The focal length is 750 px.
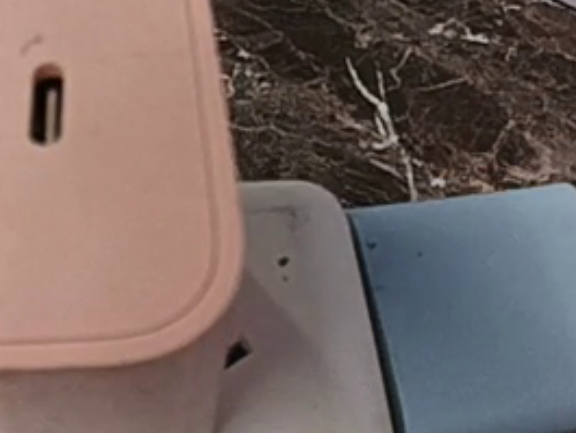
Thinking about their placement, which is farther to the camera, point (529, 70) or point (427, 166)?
point (529, 70)

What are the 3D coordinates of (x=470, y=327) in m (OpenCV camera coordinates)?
(0.026, 0.016, 0.105)

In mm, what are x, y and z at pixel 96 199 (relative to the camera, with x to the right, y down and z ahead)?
(-14, -1, 52)

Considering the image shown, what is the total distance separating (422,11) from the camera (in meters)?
0.519

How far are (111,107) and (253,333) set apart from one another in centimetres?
4.4

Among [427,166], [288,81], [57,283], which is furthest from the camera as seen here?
[288,81]

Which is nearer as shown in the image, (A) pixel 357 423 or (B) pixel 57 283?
(B) pixel 57 283

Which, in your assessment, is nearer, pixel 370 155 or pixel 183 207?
pixel 183 207

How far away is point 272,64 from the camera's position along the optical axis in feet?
1.561

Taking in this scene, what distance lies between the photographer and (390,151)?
1.418 feet

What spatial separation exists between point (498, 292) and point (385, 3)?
0.450 meters

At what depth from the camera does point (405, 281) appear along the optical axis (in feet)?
0.352

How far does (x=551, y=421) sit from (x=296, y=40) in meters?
0.419

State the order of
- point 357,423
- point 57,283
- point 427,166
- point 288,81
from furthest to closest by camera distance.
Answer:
1. point 288,81
2. point 427,166
3. point 357,423
4. point 57,283

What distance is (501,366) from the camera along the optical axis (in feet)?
0.337

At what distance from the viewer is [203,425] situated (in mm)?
72

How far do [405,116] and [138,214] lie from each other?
1.355ft

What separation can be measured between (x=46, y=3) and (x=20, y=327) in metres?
0.029

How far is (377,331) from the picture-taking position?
10.4 cm

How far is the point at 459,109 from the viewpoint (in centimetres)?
45.8

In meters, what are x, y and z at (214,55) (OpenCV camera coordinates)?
(-0.006, -0.013, 0.061)

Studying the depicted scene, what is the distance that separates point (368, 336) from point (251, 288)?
0.016 m

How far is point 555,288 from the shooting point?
11.0 cm
